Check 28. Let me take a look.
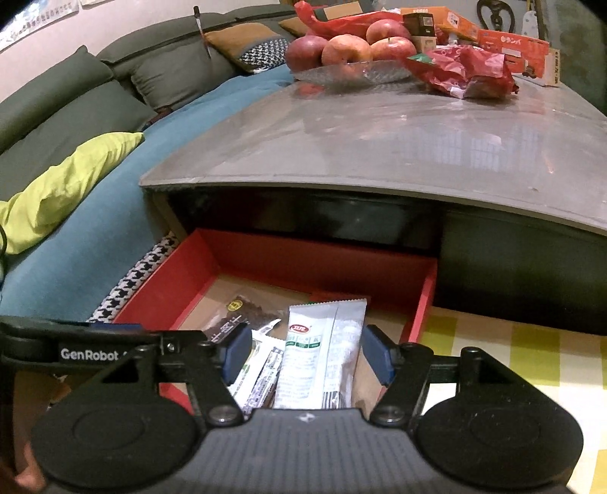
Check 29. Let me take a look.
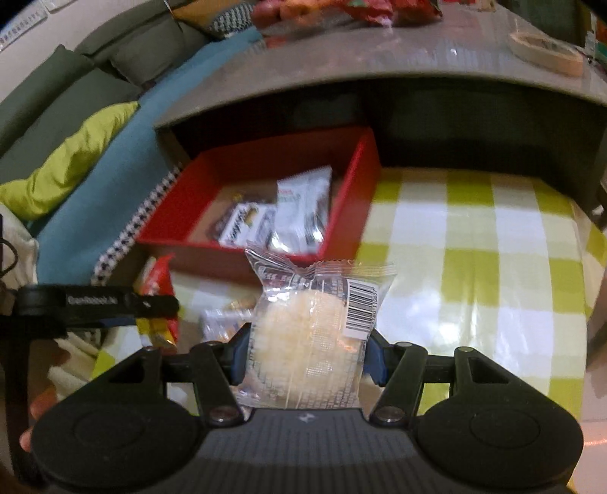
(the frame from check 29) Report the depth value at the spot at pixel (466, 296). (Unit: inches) 8.6 inches
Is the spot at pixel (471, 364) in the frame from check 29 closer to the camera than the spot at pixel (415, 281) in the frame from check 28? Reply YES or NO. YES
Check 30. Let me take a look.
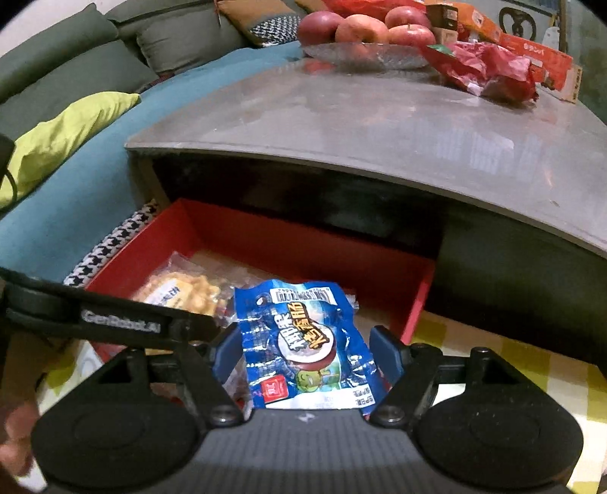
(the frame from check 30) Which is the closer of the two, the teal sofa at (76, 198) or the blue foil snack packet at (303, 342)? The blue foil snack packet
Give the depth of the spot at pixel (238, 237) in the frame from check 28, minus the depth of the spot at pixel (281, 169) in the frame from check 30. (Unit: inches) 4.7 inches
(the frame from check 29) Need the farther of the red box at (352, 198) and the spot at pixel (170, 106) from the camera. The spot at pixel (170, 106)
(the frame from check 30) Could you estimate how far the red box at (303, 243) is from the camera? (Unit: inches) 9.8 inches
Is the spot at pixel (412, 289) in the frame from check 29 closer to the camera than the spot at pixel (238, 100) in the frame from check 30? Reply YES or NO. YES
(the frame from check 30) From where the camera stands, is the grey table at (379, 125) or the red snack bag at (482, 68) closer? The grey table
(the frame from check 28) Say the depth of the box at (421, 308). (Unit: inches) 7.1 inches
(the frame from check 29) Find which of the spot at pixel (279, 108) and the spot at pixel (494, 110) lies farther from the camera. The spot at pixel (279, 108)
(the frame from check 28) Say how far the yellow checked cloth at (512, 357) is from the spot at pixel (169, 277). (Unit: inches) 14.9 inches
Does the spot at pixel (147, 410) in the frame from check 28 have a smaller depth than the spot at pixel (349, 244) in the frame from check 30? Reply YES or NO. YES
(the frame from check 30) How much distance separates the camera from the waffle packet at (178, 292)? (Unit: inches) 7.8 inches
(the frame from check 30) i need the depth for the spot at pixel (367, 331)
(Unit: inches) 9.3 inches
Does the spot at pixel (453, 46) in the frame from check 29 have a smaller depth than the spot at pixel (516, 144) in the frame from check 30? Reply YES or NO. NO
